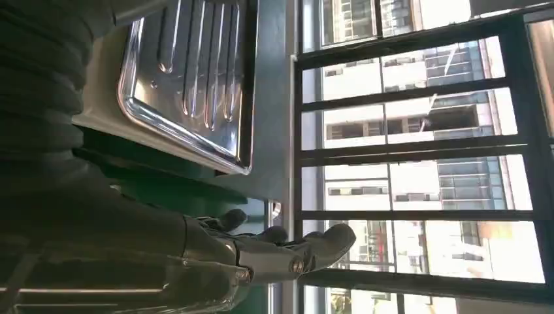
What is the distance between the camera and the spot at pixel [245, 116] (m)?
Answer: 0.424
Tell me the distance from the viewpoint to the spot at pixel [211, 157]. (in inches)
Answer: 13.3
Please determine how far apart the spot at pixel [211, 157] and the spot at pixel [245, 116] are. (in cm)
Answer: 11.0
